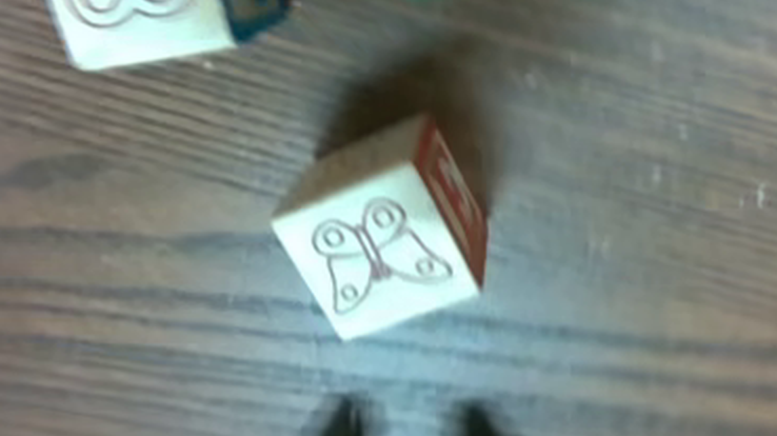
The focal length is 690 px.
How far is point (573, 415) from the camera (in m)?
0.170
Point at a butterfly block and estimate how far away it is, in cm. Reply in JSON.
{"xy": [377, 224], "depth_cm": 12.2}
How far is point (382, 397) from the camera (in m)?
0.175
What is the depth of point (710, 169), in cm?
14.2
